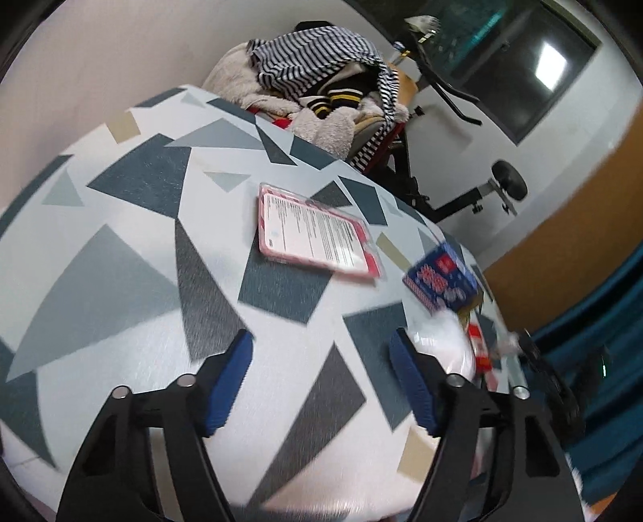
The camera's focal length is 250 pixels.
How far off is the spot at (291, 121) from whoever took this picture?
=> 61.7 cm
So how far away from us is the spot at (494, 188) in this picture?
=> 83.4 cm
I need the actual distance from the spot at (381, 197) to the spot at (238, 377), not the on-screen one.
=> 48.7 cm
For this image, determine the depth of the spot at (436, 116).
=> 109.4 cm
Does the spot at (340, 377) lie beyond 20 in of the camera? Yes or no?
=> No
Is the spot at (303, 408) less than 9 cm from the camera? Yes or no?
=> No
